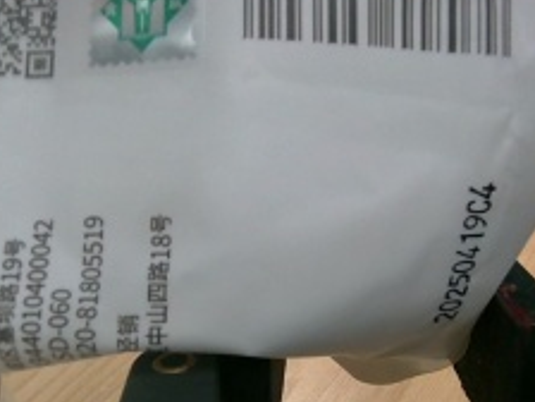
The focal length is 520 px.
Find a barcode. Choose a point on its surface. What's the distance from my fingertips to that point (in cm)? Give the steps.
Where the fingertips would meet: at (362, 286), depth ≈ 11.4 cm
Barcode: at (407, 5), depth ≈ 6.1 cm
Ahead = object depth - fingertip depth = 6.1 - 11.4 = -5.3 cm
Right of the fingertips ≈ 0.1 cm
Down from the fingertips ≈ -3.7 cm
Straight-line distance = √(ahead² + right² + down²) = √((-5.3)² + 0.1² + (-3.7)²) = 6.5 cm
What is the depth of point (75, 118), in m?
0.06
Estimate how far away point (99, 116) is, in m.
0.06
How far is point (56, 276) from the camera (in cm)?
6.2
